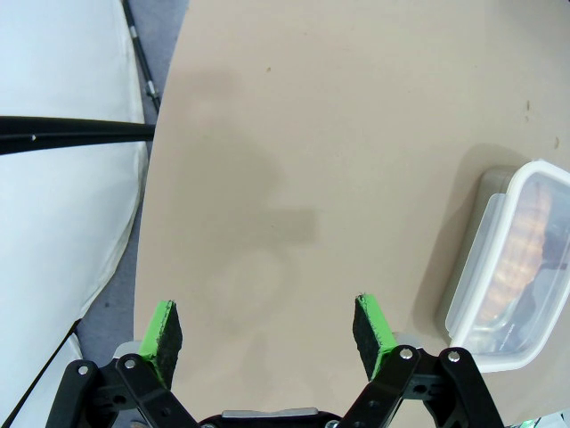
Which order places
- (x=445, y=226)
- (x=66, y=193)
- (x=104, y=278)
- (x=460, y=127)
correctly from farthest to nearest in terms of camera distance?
(x=104, y=278)
(x=66, y=193)
(x=445, y=226)
(x=460, y=127)

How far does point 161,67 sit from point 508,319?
1.242 m

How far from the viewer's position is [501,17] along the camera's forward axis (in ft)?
0.701

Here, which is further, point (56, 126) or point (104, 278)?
point (104, 278)

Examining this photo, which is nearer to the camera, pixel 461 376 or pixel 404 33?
pixel 461 376

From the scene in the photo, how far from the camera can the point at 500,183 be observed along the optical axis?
21.7 centimetres

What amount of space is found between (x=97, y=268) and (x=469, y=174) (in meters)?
1.248

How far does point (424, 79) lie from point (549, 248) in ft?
0.786

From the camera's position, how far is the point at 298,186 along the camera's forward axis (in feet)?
0.823

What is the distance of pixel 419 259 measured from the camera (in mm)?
271

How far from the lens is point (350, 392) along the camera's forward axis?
0.309 metres

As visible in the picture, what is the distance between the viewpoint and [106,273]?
1146mm

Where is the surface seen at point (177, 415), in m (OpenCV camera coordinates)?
(-0.027, 0.050, 0.068)

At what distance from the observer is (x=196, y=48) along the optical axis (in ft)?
0.723

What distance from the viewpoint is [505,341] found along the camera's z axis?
30.4 centimetres

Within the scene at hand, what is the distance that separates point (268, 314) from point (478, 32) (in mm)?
321

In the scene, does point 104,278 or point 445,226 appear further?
point 104,278

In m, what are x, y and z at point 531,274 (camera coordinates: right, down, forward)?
(0.274, 0.062, 0.282)

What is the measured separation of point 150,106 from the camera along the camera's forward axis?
1092 mm

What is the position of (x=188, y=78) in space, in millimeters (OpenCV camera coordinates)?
(-75, -108, 227)

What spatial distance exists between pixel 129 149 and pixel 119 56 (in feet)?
1.120

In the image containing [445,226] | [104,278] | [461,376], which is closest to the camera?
[461,376]

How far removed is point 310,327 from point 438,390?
0.202m
